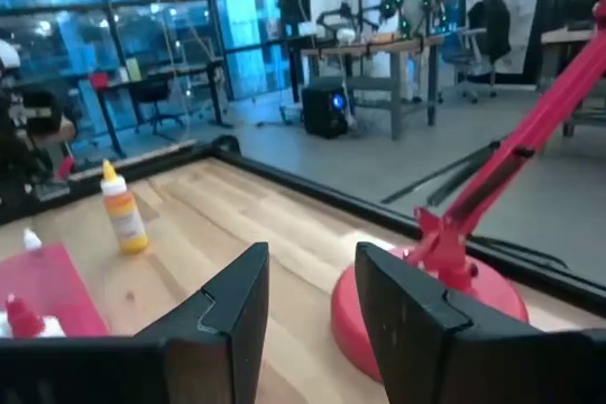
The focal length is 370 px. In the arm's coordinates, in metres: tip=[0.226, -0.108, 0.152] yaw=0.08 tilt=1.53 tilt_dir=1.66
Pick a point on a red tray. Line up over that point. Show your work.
Red tray: at (37, 275)
Going straight down, the gripper lands: below the picture
Gap right in the picture ≈ -0.279 m
Gap up in the picture ≈ 0.209 m
Picture right, in the arm's axes = (cos(yaw), sin(yaw)) = (cos(0.08), sin(0.08)) = (0.997, 0.080)
Picture up, in the arm's axes = (-sin(yaw), cos(yaw)) = (-0.080, 0.997)
Move = gap right × picture right + gap up × picture up = -0.279 × (0.997, 0.080) + 0.209 × (-0.080, 0.997) = (-0.295, 0.186) m
Goal = tip + move = (0.226, -0.108) + (-0.295, 0.186) = (-0.069, 0.078) m
Distance to move = √((-0.295)² + 0.186²) = 0.349 m
Lined up before moving (within 0.02 m)? 0.349 ≥ 0.02, so no
